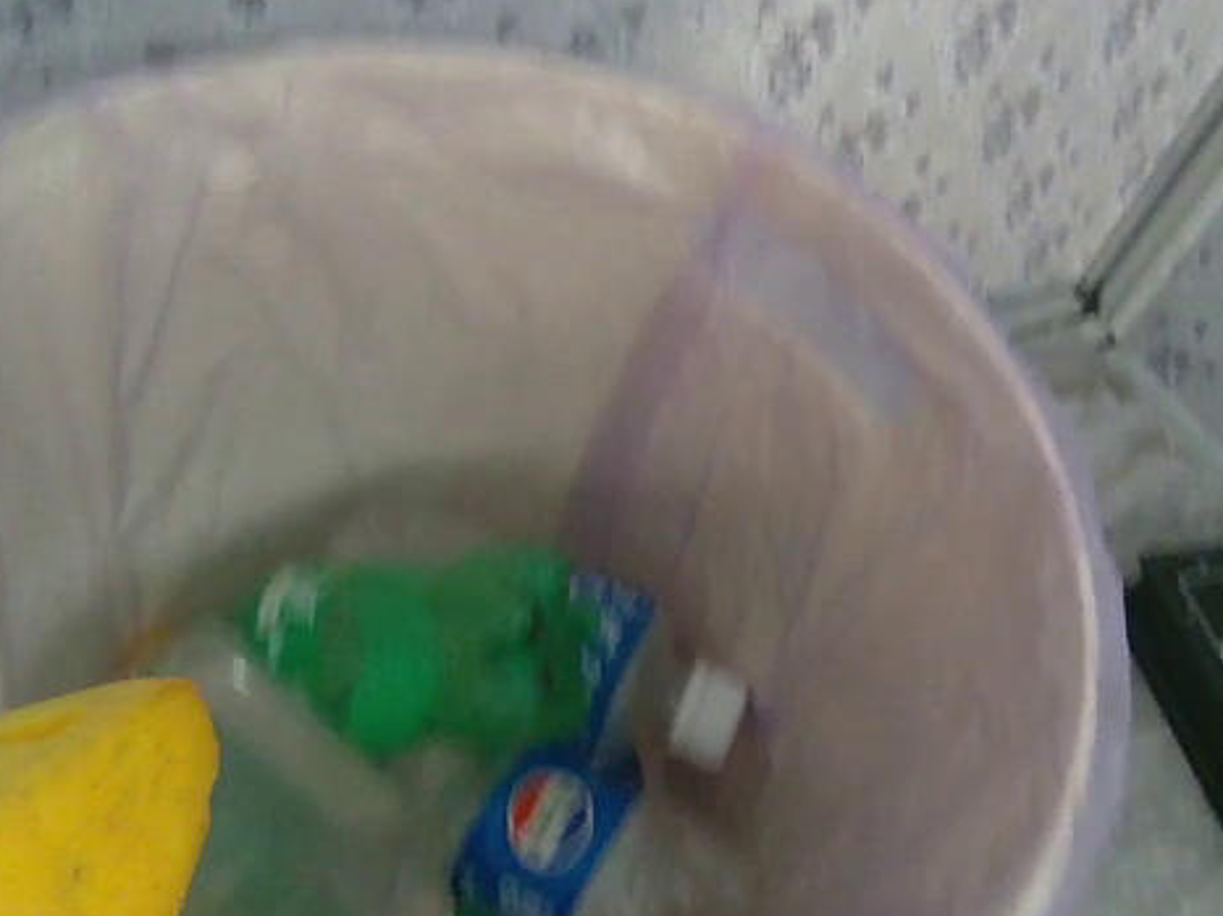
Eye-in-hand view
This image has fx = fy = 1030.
The real width of the green bottle at (413, 654) is roughly 57 mm.
The longest visible dimension of the green bottle at (413, 654) is 111 mm.
Straight-line distance, the blue-label bottle at (552, 830) to the green bottle at (413, 654): 72 mm.
The camera is separated from the blue-label bottle at (552, 830) by 325 mm.
